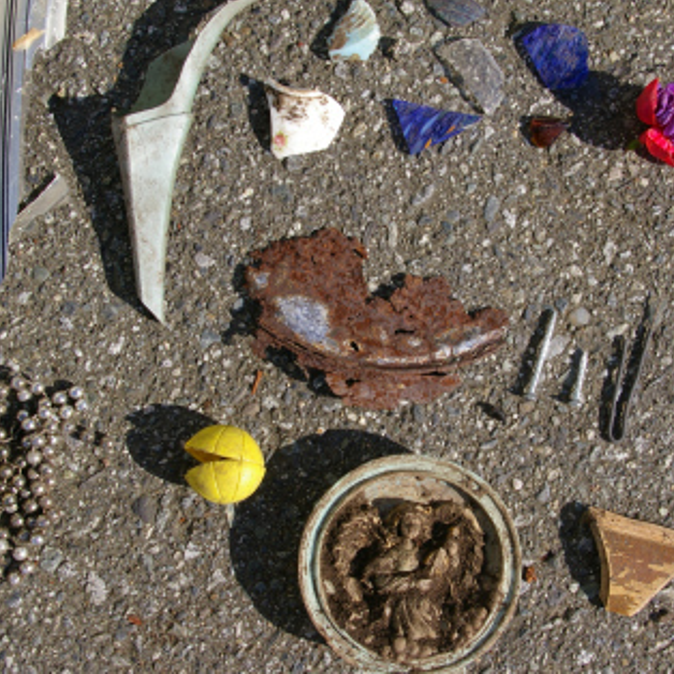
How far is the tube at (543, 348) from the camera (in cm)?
55.2
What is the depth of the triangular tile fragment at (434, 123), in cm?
56.5
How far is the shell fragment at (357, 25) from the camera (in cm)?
56.9
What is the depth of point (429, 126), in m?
0.562
